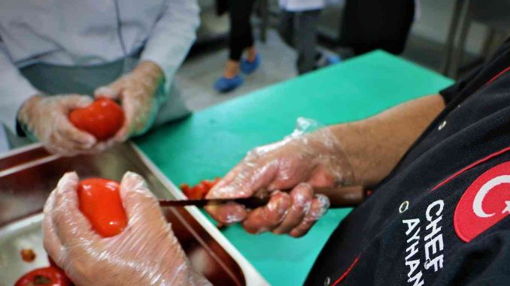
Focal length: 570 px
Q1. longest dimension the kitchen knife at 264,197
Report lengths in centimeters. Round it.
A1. 25

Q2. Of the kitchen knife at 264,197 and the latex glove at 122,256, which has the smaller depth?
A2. latex glove

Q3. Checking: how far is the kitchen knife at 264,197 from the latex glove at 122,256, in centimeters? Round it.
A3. 20

